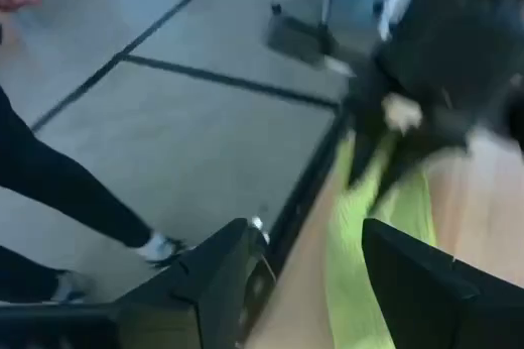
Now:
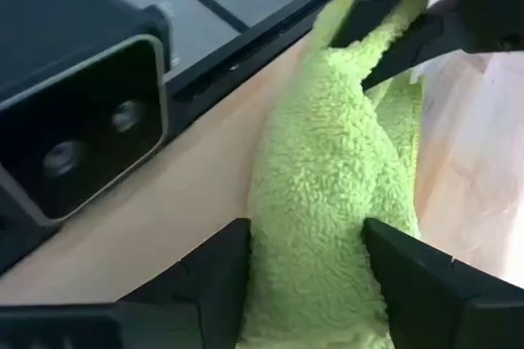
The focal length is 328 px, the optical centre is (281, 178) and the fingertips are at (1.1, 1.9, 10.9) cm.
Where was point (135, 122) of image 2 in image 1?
[262, 287]
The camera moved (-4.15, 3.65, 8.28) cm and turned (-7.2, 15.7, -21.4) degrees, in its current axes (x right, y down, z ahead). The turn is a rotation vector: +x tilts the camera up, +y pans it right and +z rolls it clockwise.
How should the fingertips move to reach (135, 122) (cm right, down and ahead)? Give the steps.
Same point in image 1: (262, 287)
Lens distortion: small
Without the rotation = (262, 287) rotated by (7.2, -15.7, 21.4) degrees = (139, 218)
Parallax in y = 218 − 122 = 96 px
Pixels from centre = 218 − 178 = 40 px
Depth = (focal length × move down − pixels from centre × move ahead) / parallax = (328 × 3.65 − 40 × 8.28) / 96 = (1197.2 − 331.2) / 96 = 866 / 96 = 9.0 cm
Right of the camera = (x − centre x) × depth / focal length = (135 − 281) × 9.0 / 328 = -4.0 cm
Down from the camera = (y − centre y) × depth / focal length = (122 − 178) × 9.0 / 328 = -1.5 cm
From the fingertips = (right, down, depth) − fingertips = (-4.0, -1.5, 9.0) − (1.1, 1.9, 10.9) = (-5.1, -3.4, -1.9) cm
Between the fingers? no
